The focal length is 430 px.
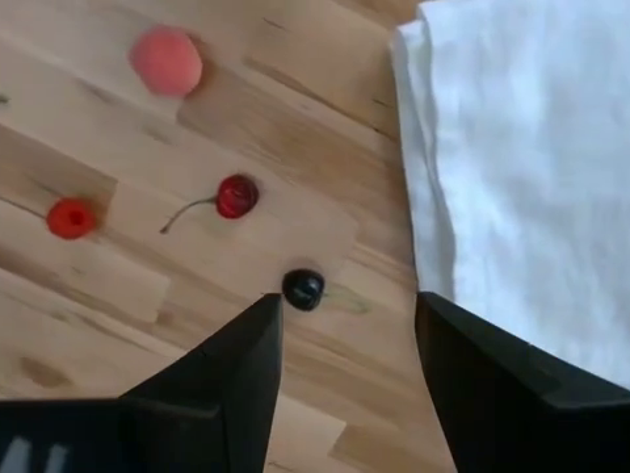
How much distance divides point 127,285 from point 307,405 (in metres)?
0.140

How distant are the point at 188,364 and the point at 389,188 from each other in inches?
7.35

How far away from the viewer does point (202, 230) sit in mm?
251

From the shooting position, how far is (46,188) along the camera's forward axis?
0.248 metres

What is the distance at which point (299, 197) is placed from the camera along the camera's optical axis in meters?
0.242

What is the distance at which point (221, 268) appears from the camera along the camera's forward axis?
258 mm

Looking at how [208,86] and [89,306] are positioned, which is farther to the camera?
[89,306]

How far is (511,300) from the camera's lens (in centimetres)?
24.0

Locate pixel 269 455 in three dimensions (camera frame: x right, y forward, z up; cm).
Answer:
(-3.2, 30.0, -15.4)

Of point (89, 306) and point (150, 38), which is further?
point (89, 306)

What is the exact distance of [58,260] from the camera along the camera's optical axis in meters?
0.262

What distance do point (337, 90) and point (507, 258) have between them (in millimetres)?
130

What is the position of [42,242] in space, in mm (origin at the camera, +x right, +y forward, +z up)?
(-167, 259, -4)

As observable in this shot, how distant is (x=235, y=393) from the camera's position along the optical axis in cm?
6.4

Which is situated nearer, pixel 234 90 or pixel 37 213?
pixel 234 90

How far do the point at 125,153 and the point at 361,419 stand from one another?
224 mm

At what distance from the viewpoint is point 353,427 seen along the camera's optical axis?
28.9 cm
